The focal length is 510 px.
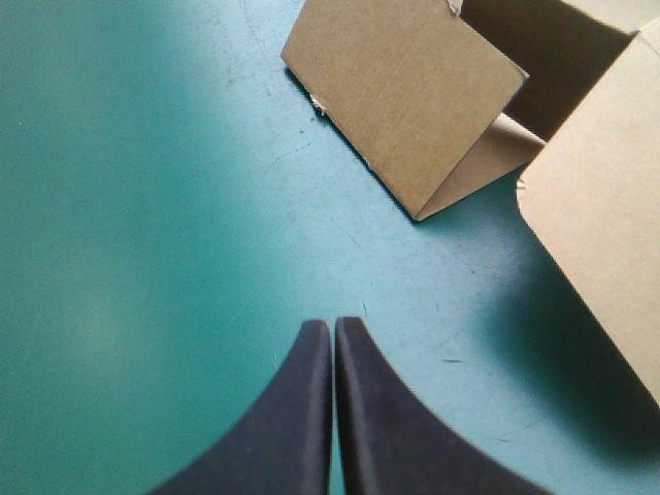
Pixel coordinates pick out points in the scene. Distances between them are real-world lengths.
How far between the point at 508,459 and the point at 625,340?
0.09 metres

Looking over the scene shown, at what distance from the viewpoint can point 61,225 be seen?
1.100 feet

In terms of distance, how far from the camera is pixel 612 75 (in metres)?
0.19

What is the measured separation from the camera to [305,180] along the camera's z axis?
334mm

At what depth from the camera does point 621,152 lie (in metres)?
0.18

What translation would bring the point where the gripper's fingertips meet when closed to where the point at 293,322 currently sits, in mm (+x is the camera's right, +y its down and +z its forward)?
(-20, 24, 162)

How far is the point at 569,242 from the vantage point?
0.649ft

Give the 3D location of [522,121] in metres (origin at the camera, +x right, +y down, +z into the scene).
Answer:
(0.125, -0.064, 0.326)

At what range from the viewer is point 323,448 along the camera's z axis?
2.97 inches

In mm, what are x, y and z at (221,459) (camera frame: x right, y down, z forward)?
(-13, 31, 66)

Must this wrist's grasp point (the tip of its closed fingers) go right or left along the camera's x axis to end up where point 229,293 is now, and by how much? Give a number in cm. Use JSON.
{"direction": "left", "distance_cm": 5.7}

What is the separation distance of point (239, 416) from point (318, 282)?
0.269ft

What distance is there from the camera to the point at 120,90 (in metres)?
0.40

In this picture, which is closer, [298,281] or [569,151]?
[569,151]

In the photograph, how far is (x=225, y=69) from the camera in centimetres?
40.1

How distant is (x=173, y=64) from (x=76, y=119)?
0.279 ft

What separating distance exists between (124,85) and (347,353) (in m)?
0.37

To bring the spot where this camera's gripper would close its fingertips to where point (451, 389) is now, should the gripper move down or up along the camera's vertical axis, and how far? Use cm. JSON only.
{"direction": "down", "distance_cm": 5.2}

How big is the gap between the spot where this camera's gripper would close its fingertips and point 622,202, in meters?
0.13

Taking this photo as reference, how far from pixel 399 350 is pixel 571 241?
108 millimetres

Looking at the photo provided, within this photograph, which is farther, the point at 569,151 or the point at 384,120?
the point at 384,120

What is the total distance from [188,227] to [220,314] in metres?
0.07

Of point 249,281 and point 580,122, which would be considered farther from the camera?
point 249,281

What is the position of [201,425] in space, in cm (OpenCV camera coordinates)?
(-6.3, 10.3, 25.9)

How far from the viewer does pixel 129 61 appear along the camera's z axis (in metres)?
0.42
